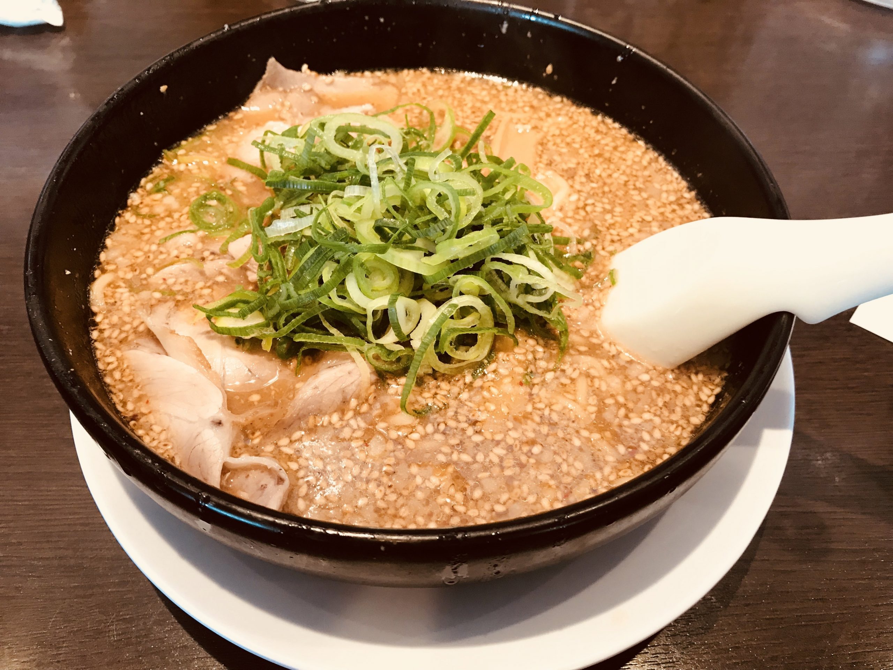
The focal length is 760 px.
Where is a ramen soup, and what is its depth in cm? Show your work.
Location: (395, 302)
Endpoints: (96, 289), (721, 364)
Span in the image = sqrt((721 - 96)**2 + (364 - 289)**2) = 629 px
Actual span ~ 16.5 cm
Depth = focal length * actual span / span in the image = 760 * 16.5 / 629 = 19.9 cm
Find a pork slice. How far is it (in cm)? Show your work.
Location: (186, 412)
Endpoints: (143, 348), (220, 480)
Span in the image = sqrt((220 - 143)**2 + (480 - 348)**2) = 153 px
Actual span ~ 3.8 cm
Depth = focal length * actual span / span in the image = 760 * 3.8 / 153 = 18.9 cm
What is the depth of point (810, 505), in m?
0.212
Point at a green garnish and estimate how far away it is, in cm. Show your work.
Location: (393, 247)
Endpoints: (196, 226), (579, 269)
Span in the image = sqrt((579 - 196)**2 + (269 - 226)**2) = 385 px
Actual span ~ 10.1 cm
Depth = focal length * actual span / span in the image = 760 * 10.1 / 385 = 19.9 cm
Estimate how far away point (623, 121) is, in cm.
26.8
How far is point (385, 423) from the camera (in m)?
0.187
